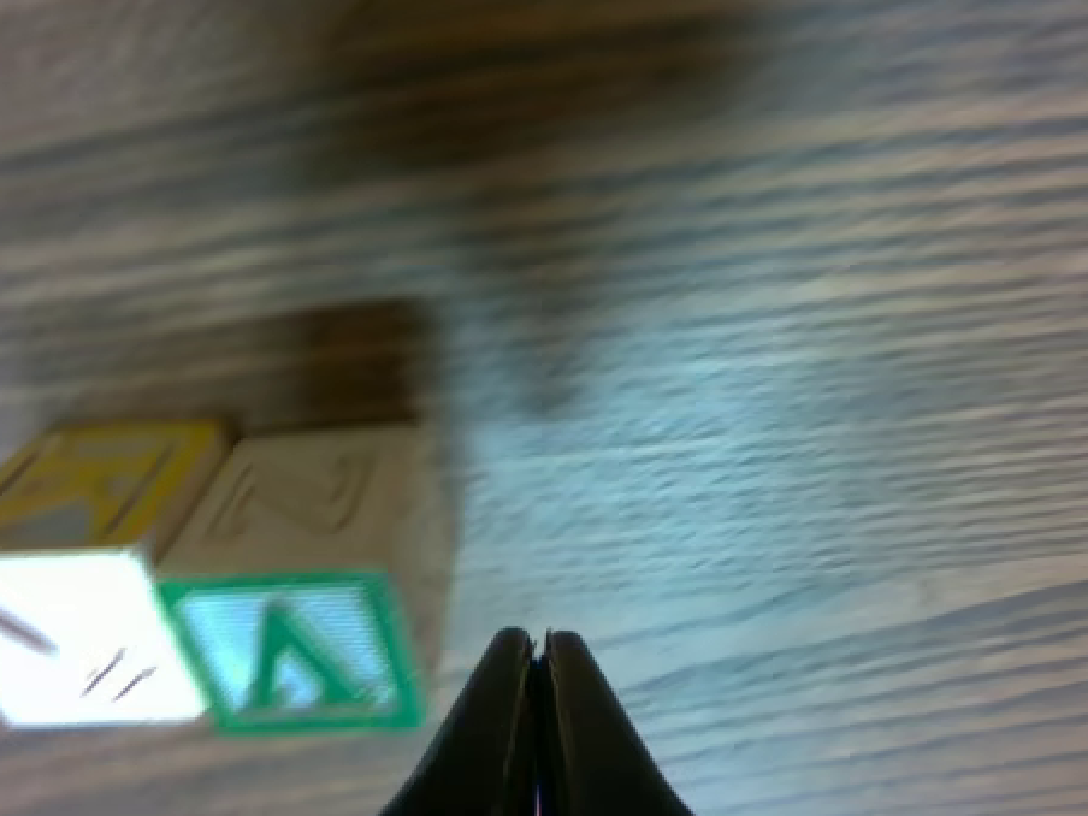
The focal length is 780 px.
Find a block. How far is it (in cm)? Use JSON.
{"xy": [30, 569], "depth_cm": 9.3}
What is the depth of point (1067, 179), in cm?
9.5
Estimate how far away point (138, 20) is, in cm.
9.0
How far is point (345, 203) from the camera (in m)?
0.100
